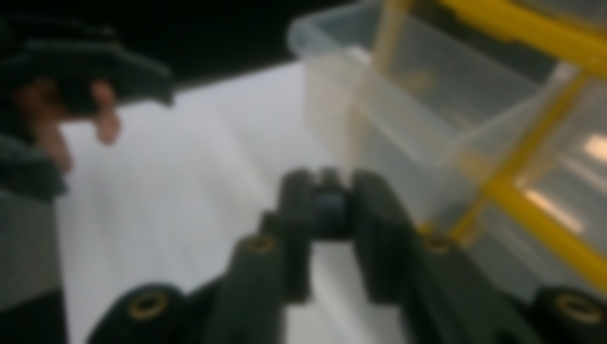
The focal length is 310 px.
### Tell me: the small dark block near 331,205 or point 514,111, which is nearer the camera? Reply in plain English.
The small dark block near 331,205 is nearer the lens.

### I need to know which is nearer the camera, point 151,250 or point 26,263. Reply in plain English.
Point 151,250 is closer.

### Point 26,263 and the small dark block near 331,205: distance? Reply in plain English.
Estimated: 122.8 cm.

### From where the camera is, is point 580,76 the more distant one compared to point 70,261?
no

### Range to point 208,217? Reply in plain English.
That's 31.6 cm.

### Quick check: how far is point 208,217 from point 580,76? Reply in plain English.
approx 29.8 cm

